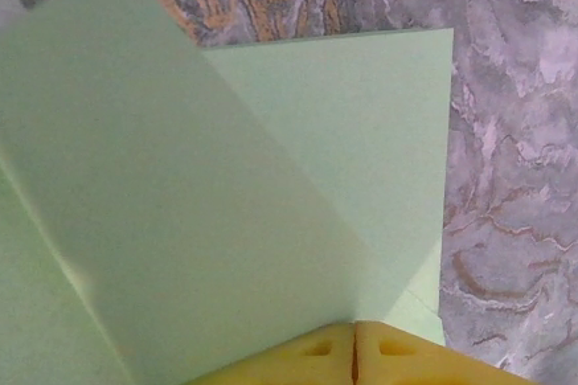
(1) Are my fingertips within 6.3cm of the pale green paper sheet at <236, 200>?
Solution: yes
